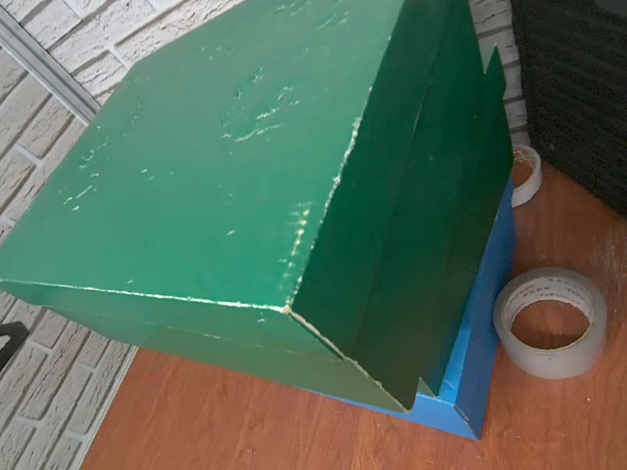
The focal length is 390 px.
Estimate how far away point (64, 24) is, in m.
0.659
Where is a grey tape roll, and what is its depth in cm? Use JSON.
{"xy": [549, 282], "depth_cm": 41.6}
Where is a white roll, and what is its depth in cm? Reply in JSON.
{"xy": [525, 153], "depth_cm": 52.8}
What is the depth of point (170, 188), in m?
0.222
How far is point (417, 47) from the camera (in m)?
0.196
